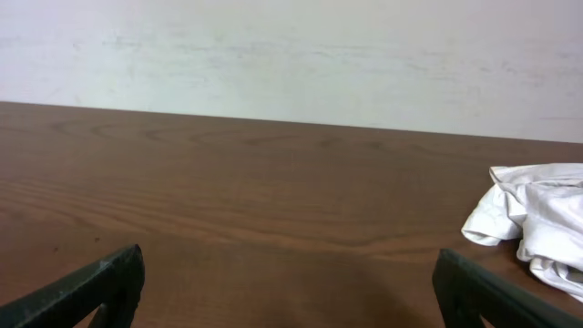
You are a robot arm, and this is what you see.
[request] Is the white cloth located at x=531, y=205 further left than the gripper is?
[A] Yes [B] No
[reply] [B] No
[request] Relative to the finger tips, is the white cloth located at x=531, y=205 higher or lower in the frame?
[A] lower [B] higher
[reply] [B] higher
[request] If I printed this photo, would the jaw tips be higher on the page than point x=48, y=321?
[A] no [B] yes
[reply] [B] yes
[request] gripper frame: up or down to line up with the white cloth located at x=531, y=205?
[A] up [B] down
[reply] [B] down
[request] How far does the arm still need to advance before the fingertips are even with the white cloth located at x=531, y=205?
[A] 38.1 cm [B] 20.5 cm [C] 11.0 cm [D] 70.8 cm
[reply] [B] 20.5 cm
